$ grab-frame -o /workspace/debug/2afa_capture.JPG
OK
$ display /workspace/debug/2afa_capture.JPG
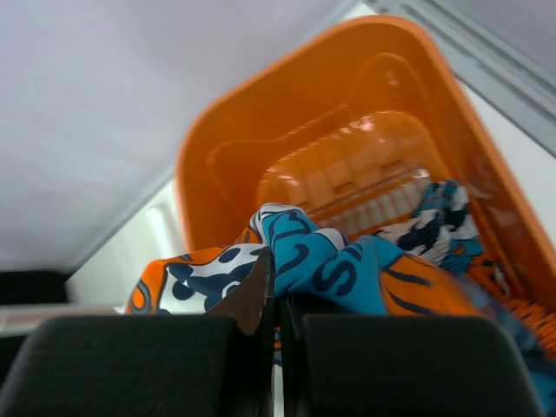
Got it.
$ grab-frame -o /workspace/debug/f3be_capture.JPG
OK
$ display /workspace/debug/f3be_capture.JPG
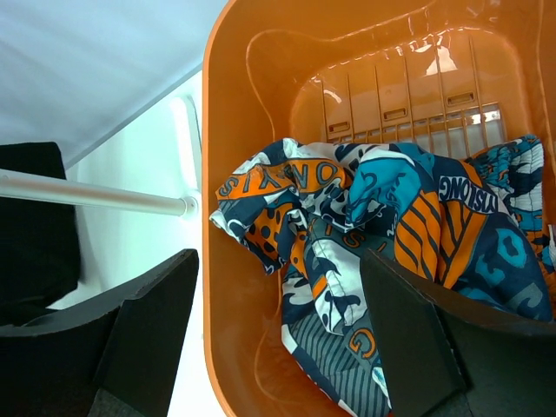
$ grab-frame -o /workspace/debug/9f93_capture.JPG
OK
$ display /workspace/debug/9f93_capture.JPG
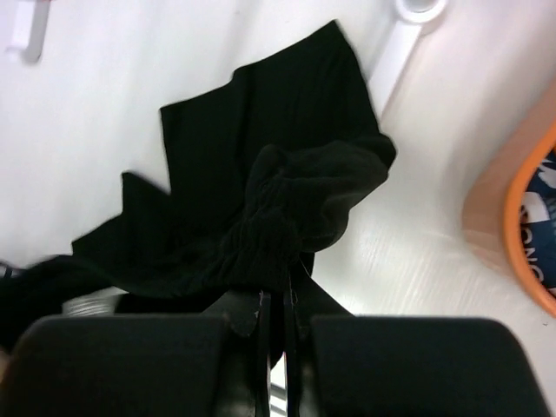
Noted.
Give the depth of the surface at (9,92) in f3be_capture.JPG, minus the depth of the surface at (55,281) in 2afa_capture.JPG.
-150 millimetres
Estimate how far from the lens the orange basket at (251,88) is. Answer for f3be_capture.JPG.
358 millimetres
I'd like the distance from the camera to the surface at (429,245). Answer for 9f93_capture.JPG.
388 millimetres
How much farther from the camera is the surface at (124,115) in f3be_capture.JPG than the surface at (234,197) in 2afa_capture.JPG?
182 millimetres
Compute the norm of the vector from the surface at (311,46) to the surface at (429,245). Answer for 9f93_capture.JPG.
274 millimetres
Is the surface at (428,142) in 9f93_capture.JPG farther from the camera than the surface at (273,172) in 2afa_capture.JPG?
no
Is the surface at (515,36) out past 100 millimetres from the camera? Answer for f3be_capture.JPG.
yes
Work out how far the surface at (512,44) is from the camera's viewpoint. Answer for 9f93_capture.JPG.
373 millimetres
